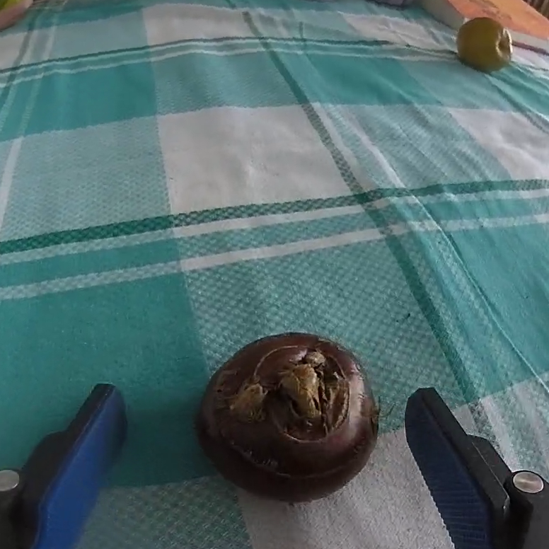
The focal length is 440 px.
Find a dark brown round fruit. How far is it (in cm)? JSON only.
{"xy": [288, 420], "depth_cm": 9.5}
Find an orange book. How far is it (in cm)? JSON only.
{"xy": [495, 10], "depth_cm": 38.2}
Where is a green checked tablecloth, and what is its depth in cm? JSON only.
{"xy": [339, 176], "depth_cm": 19.0}
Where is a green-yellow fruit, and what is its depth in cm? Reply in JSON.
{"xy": [482, 43], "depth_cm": 28.1}
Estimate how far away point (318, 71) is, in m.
0.255
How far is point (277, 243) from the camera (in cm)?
16.2
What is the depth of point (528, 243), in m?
0.178
